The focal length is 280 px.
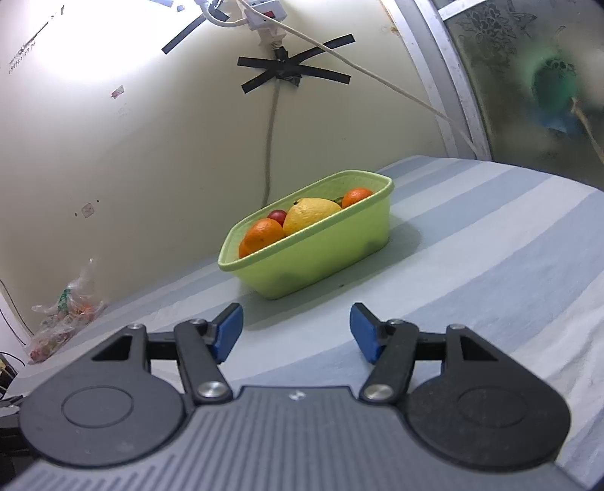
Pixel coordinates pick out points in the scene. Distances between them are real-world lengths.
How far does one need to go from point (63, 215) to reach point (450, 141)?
84.1 cm

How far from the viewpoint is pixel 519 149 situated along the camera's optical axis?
0.348 metres

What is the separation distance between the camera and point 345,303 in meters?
0.207

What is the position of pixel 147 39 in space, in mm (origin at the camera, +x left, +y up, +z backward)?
(279, 391, -384)

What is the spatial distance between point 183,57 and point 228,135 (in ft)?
0.593

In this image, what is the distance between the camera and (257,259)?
0.725 ft

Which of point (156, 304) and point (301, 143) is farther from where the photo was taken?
point (301, 143)

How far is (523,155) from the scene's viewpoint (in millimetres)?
345

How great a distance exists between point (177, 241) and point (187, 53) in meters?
0.365

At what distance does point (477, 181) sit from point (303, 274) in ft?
0.748

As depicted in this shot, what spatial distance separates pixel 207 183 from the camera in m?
0.499

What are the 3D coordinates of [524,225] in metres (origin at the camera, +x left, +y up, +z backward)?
(-0.181, 0.015, -0.170)

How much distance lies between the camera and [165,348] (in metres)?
0.086

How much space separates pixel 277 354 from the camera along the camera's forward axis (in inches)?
7.47

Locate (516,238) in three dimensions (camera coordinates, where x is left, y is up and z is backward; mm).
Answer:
(-164, 4, -162)

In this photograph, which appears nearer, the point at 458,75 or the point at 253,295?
the point at 253,295

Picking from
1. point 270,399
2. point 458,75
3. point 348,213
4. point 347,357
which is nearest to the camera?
point 270,399

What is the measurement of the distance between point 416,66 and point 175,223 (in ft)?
1.843

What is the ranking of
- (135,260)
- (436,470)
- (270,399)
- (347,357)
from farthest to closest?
(135,260) → (347,357) → (270,399) → (436,470)

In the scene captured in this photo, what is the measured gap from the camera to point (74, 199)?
1.567 feet

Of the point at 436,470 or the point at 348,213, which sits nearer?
the point at 436,470

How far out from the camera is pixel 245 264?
22.4 centimetres

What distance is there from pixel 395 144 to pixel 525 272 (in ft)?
1.389
